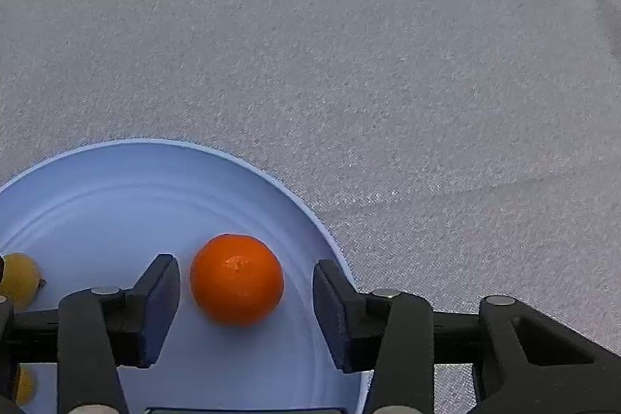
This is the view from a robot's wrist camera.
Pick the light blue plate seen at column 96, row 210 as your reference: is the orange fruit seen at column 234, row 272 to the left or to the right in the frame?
right
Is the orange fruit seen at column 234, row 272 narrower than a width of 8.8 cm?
yes
